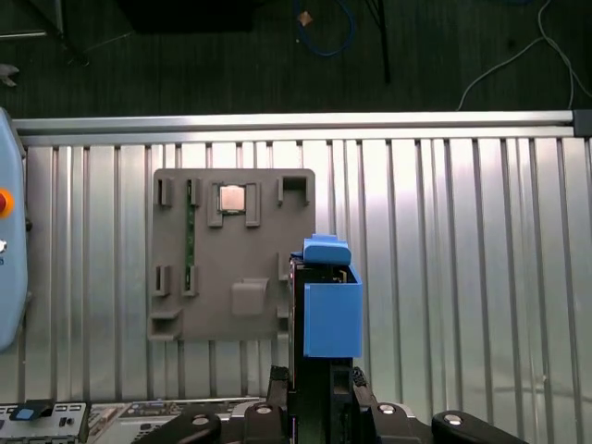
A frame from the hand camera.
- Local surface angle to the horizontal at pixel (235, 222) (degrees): 1
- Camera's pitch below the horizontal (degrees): 85
